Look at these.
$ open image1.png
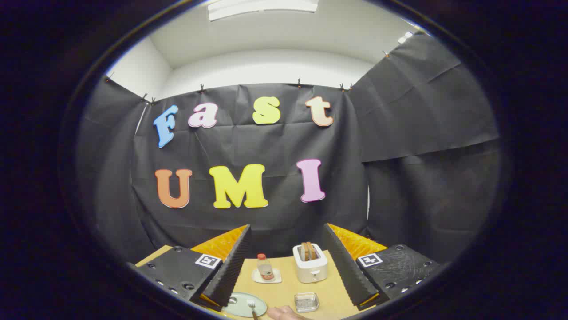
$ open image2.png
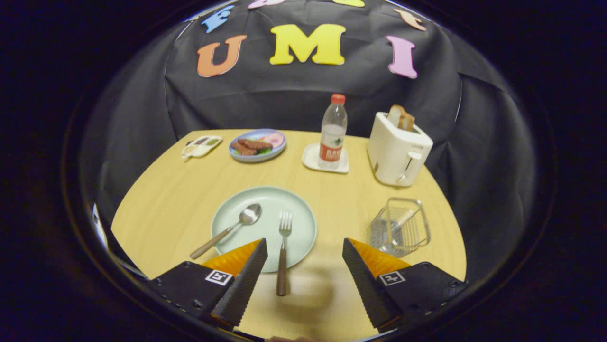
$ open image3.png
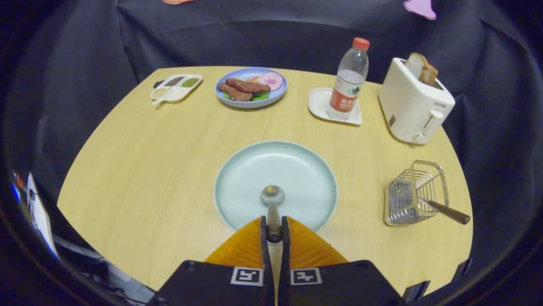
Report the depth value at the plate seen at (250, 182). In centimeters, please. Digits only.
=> 31.5
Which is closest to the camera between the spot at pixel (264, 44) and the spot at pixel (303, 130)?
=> spot at pixel (303, 130)
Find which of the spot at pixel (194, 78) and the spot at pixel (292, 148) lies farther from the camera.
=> spot at pixel (194, 78)
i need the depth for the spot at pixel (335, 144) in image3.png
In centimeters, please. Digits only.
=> 37.8
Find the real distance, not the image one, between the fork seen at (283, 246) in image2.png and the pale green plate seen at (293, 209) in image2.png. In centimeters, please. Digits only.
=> 9.1
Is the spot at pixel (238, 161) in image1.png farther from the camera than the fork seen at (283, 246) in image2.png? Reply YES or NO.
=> YES.
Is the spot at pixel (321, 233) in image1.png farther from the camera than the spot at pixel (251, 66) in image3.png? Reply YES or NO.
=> YES.
